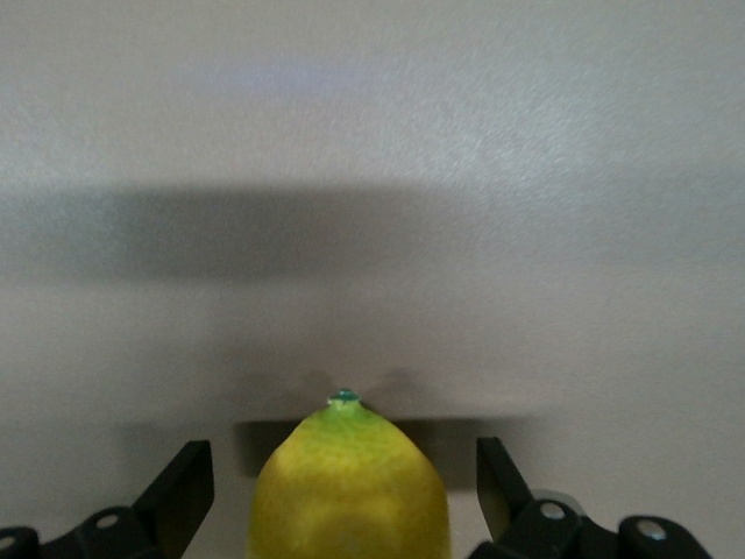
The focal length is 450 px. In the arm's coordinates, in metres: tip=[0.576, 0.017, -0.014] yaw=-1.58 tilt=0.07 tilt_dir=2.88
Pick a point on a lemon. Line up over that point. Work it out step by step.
Lemon: at (347, 489)
Spot straight below the gripper: (345, 445)
Gap right in the picture ≈ 0.003 m
Gap up in the picture ≈ 0.011 m (as if seen from straight overhead; perspective puts the point's pixel below the landing spot)
Picture right, in the arm's axes = (cos(yaw), sin(yaw)) = (cos(-1.58), sin(-1.58)) = (-0.009, -1.000)
Picture up, in the arm's axes = (-sin(yaw), cos(yaw)) = (1.000, -0.009)
Move = gap right * picture right + gap up * picture up = 0.003 * (-0.009, -1.000) + 0.011 * (1.000, -0.009) = (0.011, -0.003) m
Target = tip + move = (0.576, 0.017) + (0.011, -0.003) = (0.587, 0.014) m
Length of the move = sqrt(0.011^2 + (-0.003)^2) = 0.011 m
Lined up before moving (within 0.02 m)? 0.011 < 0.02, so yes
